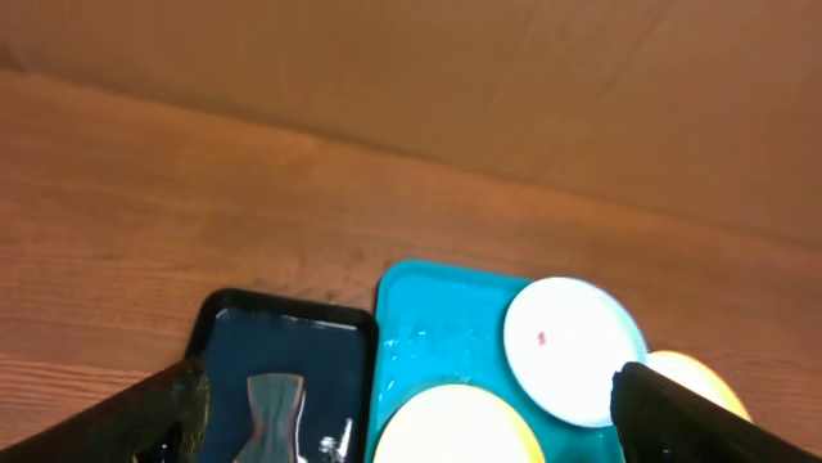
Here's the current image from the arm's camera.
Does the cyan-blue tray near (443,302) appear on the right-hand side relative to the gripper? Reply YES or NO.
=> YES
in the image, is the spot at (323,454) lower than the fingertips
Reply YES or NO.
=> YES
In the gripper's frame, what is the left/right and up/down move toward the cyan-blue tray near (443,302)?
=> right 1.6 in, down 9.6 in
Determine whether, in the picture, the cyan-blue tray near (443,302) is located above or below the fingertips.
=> above
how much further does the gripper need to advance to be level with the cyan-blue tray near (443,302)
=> roughly 14.6 in
